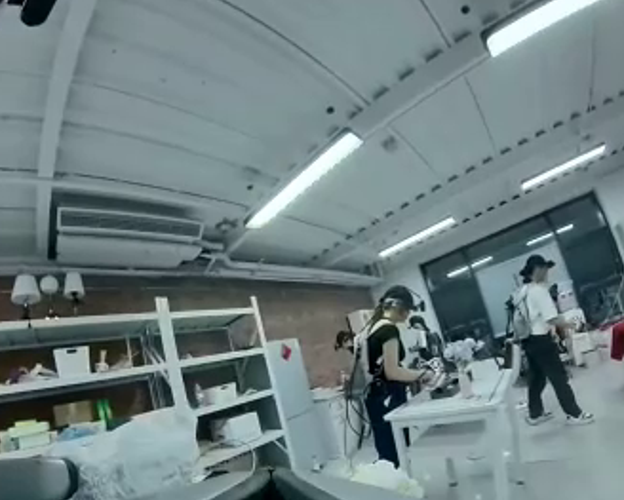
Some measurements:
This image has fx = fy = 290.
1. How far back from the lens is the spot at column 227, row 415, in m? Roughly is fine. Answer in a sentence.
The camera is separated from the spot at column 227, row 415 by 2.47 m.
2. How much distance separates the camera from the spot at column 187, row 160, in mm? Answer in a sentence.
The spot at column 187, row 160 sits 2232 mm from the camera.
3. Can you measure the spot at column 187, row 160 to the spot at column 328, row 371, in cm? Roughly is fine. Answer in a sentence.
The 3D distance between the spot at column 187, row 160 and the spot at column 328, row 371 comes to 341 cm.
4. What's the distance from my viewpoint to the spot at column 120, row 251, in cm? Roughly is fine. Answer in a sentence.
The spot at column 120, row 251 has a depth from the camera of 234 cm.
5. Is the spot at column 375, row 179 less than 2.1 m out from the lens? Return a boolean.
false
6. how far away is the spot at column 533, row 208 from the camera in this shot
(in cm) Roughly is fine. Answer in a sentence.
The range from the camera to the spot at column 533, row 208 is 431 cm.
